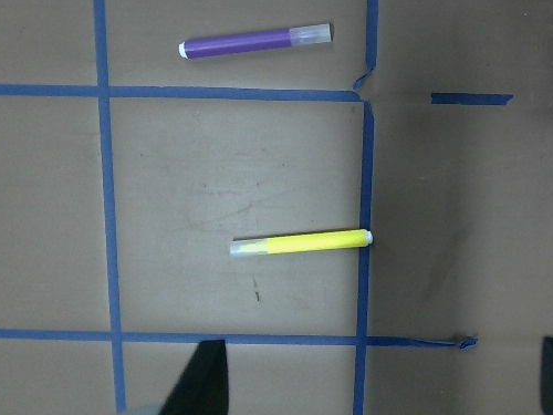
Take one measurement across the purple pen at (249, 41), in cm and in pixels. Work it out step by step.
True size ≈ 13.2 cm
Edge pixels: (179, 50), (330, 32)
Size in the image = √((330 - 179)² + (50 - 32)²) = 152 px
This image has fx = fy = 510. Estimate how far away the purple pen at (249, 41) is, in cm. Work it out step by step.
Distance from the camera = focal length × true size / size in the image = 510 × 13.2 / 152 = 44.3 cm
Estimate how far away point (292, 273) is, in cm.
49.2
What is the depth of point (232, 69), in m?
0.459
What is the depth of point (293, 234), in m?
0.485
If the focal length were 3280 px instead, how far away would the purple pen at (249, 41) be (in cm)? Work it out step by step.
Distance from the camera = focal length × true size / size in the image = 3280 × 13.2 / 152 = 284.8 cm
